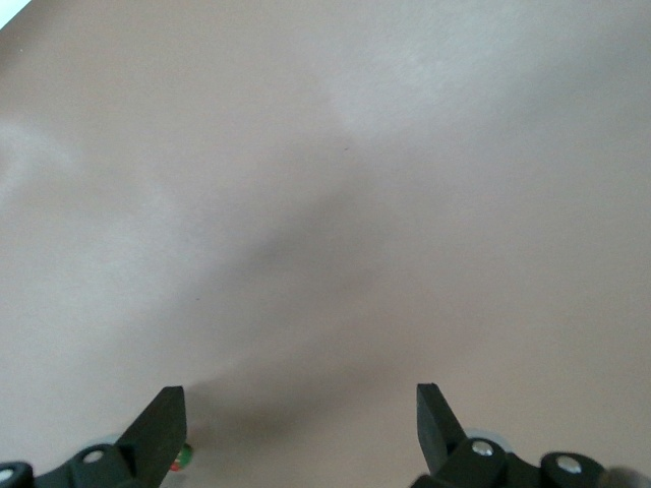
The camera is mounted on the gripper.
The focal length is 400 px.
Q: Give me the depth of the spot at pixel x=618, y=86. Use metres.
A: Approximately 0.361 m.
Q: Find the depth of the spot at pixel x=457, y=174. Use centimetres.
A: 39.9 cm from the camera.
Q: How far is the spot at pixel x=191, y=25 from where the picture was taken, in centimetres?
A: 38.1 cm.
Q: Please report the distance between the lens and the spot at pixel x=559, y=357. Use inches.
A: 17.6 in.
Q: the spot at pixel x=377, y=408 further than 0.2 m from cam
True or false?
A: true
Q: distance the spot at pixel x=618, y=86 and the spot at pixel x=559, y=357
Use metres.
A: It's about 0.288 m.
